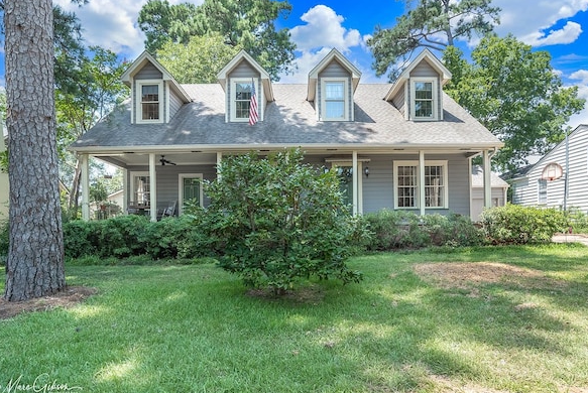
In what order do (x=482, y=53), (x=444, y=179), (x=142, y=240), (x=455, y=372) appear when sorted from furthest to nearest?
(x=482, y=53) → (x=444, y=179) → (x=142, y=240) → (x=455, y=372)

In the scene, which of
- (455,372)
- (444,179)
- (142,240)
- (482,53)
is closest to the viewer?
(455,372)

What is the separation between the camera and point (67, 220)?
9043 millimetres

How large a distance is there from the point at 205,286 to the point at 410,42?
24000 mm

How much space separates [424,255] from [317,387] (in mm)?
6220

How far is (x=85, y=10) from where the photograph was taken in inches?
346

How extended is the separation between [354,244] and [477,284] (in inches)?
76.6

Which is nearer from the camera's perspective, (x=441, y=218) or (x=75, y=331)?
(x=75, y=331)

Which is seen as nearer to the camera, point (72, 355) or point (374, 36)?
point (72, 355)

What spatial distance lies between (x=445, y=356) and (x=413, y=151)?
354 inches

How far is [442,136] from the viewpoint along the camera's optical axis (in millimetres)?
10396

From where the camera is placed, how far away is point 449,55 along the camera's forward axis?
20.7m

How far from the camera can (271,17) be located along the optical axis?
2470cm

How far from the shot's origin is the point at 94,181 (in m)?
32.8

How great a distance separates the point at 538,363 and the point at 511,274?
11.2 feet

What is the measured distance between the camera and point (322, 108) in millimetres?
11405

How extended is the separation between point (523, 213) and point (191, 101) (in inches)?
458

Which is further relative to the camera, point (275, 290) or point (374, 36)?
point (374, 36)

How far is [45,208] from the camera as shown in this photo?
4.37 m

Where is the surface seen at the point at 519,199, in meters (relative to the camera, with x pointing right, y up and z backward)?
(14.25, -0.16, -20.45)

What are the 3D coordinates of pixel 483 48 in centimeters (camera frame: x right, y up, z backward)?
(1233, 960, -2114)

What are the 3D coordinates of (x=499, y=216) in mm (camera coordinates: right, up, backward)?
(5574, -532, -8800)

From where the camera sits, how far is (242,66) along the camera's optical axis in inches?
447
